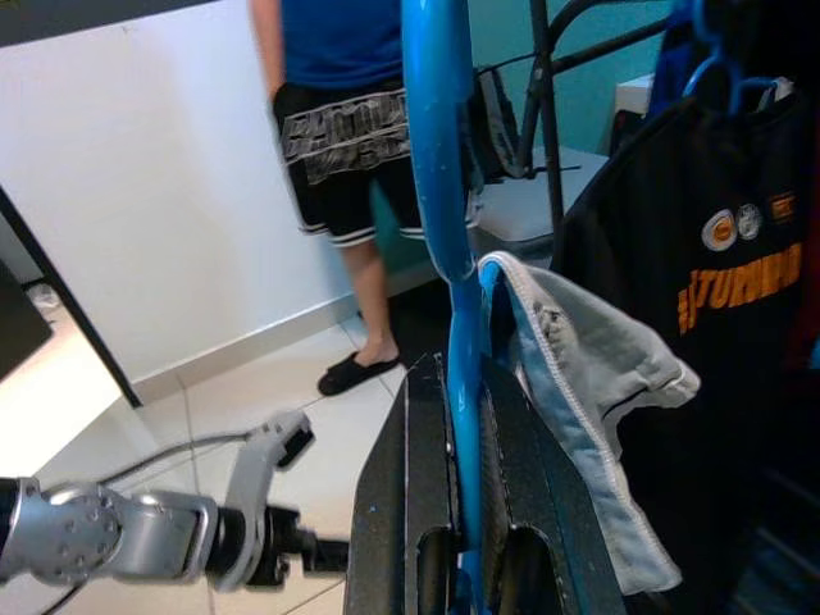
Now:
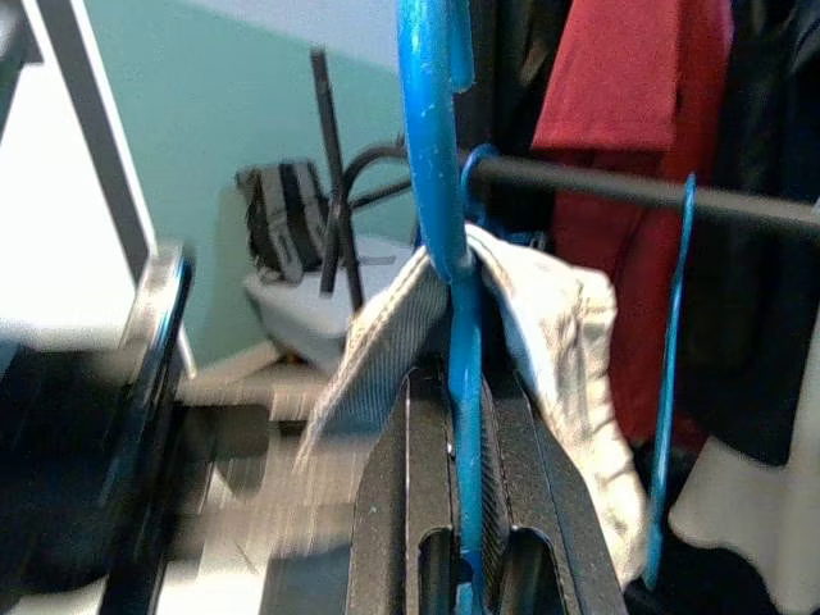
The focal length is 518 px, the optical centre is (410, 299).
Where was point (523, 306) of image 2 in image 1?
moved
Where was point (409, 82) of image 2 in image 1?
moved
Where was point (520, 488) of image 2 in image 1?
on the gripper
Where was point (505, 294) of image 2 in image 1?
moved
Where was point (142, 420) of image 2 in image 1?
on the gripper
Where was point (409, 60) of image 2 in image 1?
moved
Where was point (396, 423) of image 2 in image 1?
on the gripper
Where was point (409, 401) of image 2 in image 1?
on the gripper
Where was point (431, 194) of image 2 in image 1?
moved
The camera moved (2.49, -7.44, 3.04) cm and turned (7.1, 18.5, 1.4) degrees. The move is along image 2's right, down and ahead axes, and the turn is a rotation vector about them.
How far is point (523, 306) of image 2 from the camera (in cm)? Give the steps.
In image 1: it moved, so can't triangulate
Estimated depth ~ 9.1 cm
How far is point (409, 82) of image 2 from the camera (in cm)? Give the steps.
In image 1: it moved, so can't triangulate
Estimated depth ~ 7.0 cm
